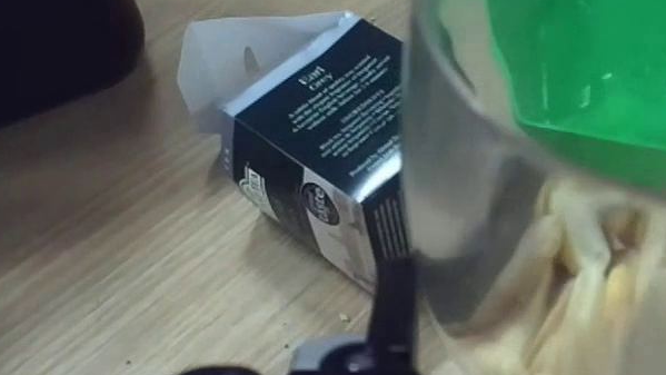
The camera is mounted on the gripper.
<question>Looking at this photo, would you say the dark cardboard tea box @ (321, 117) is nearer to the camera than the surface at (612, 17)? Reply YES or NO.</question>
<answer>NO</answer>
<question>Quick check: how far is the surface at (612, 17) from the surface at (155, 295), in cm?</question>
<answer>24.9 cm</answer>
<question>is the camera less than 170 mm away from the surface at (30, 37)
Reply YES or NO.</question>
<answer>NO</answer>
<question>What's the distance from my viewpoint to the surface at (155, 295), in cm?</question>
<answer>35.6 cm</answer>
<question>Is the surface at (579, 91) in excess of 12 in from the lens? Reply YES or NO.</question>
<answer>NO</answer>
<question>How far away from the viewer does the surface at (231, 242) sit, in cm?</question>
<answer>36.7 cm</answer>
